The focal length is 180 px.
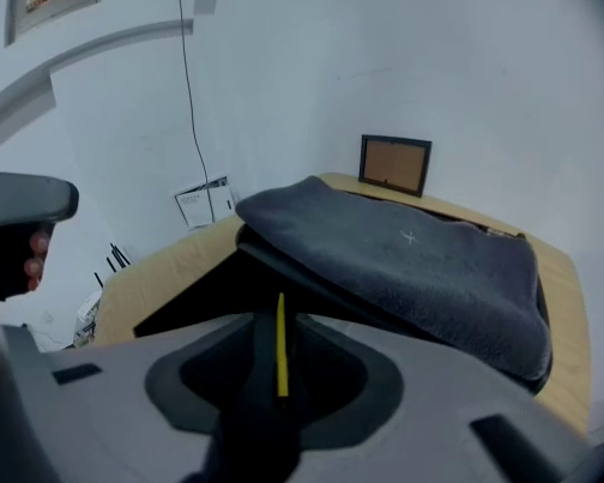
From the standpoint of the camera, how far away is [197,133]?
2.146ft

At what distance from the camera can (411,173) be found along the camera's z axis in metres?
0.327

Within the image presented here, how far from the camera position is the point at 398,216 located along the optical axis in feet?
0.512

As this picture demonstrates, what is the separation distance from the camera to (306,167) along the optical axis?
55.8cm

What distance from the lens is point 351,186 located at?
0.407 meters

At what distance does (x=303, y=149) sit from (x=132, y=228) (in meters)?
0.851

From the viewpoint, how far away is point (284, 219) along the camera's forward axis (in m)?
0.155

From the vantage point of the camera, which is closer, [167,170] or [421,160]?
[421,160]

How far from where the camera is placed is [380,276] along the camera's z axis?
0.346 ft

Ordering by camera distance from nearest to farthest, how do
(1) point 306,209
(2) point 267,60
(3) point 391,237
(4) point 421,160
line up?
(3) point 391,237, (1) point 306,209, (4) point 421,160, (2) point 267,60

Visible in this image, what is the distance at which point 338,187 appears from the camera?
0.410 meters

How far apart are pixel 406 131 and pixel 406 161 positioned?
59mm

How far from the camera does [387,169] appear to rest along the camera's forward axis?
0.361m

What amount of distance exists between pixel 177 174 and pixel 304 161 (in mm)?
600

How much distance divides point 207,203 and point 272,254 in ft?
2.515

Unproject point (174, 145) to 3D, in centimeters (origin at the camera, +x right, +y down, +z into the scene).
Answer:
(-55.7, -42.6, 61.3)

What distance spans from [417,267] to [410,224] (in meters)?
0.052

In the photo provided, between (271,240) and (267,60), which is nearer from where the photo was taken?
(271,240)

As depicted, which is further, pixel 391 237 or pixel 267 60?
pixel 267 60

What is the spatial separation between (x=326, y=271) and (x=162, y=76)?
96.3 centimetres

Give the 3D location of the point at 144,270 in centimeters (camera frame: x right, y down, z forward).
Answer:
(-26.6, 5.5, 23.9)

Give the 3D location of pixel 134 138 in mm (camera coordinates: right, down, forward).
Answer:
(-682, -426, 485)

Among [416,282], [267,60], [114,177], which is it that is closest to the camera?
[416,282]
